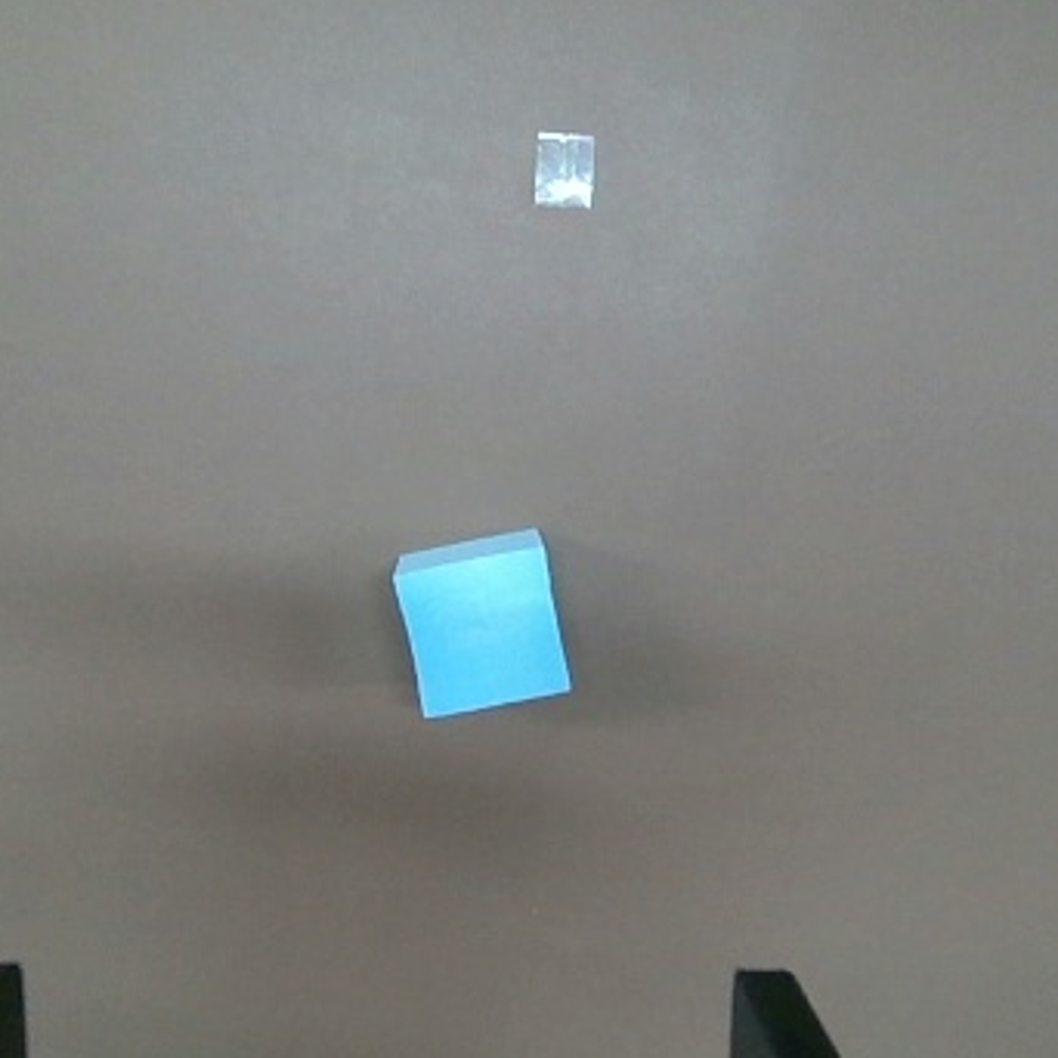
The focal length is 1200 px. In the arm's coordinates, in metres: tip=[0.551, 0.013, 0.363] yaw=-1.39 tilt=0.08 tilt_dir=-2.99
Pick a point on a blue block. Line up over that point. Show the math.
Blue block: pixel (481, 610)
Spot straight below the gripper: (436, 537)
Gap right in the picture ≈ 0.018 m
Gap up in the picture ≈ -0.022 m
Picture right, in the arm's axes = (cos(yaw), sin(yaw)) = (cos(-1.39), sin(-1.39)) = (0.180, -0.984)
Picture up, in the arm's axes = (-sin(yaw), cos(yaw)) = (0.984, 0.180)
Move = gap right × picture right + gap up × picture up = 0.018 × (0.180, -0.984) + (-0.022) × (0.984, 0.180) = (-0.018, -0.022) m
Target = tip + move = (0.551, 0.013) + (-0.018, -0.022) = (0.533, -0.009) m
Length of the move = √((-0.018)² + (-0.022)²) = 0.028 m
Lined up before the move (within 0.02 m)? 0.028 ≥ 0.02, so no
